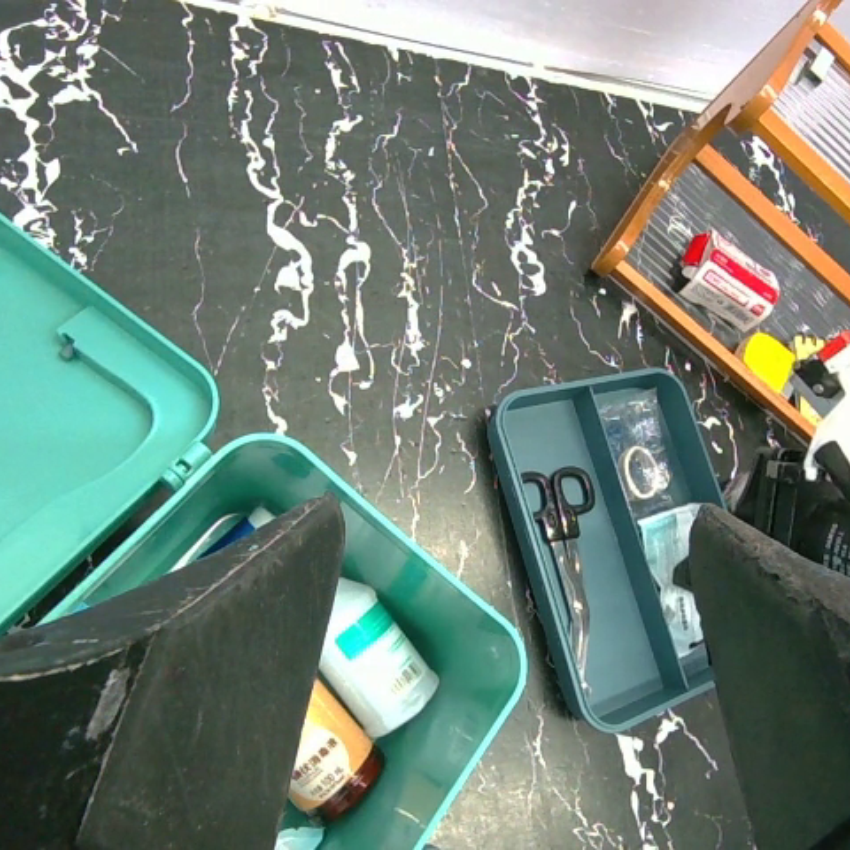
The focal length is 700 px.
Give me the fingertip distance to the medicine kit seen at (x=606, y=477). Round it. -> Around 33 cm
